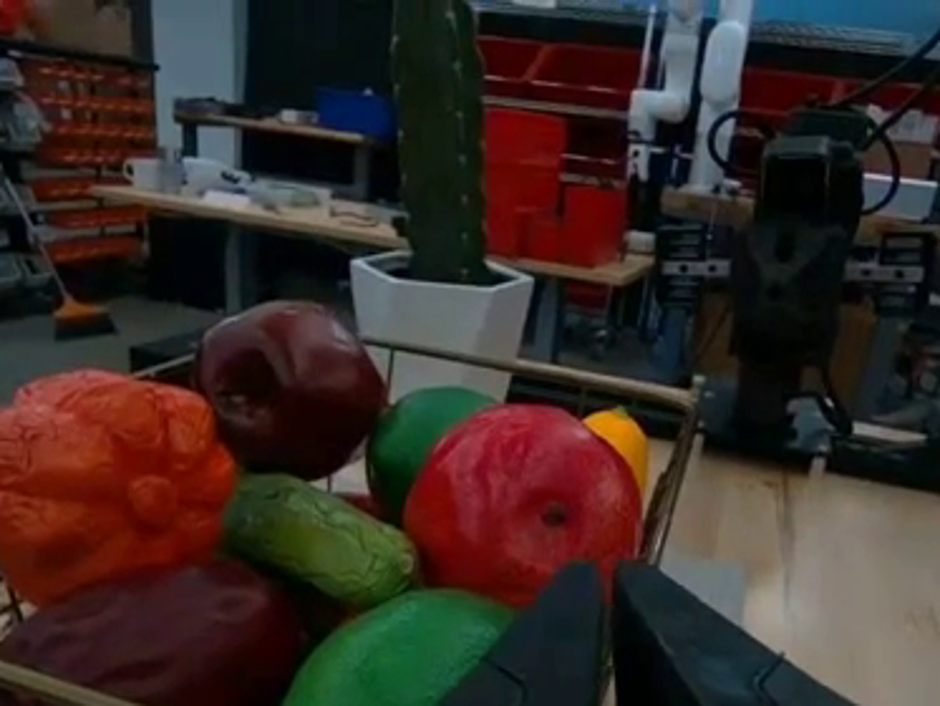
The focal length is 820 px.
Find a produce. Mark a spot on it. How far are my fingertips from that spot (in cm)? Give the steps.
Where the fingertips would meet: at (618, 604), depth: about 11.0 cm
Produce: at (97, 465), depth: about 23.6 cm
Ahead = object depth - fingertip depth = 23.6 - 11.0 = 12.6 cm
Right of the fingertips: about -14.0 cm
Down from the fingertips: about -1.8 cm
Distance = sqrt(ahead^2 + right^2 + down^2) = sqrt(12.6^2 + (-14.0)^2 + (-1.8)^2) = 18.9 cm
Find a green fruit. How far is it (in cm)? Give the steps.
Pixel: (422, 417)
Edge pixels: (370, 493), (454, 389)
Span in the image = sqrt((454 - 370)^2 + (493 - 389)^2) = 134 px
Physical span: about 5.7 cm
Depth = focal length * physical span / span in the image = 820 * 5.7 / 134 = 34.9 cm
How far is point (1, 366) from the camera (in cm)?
325.4
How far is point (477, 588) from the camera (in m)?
0.238
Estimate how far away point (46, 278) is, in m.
3.890
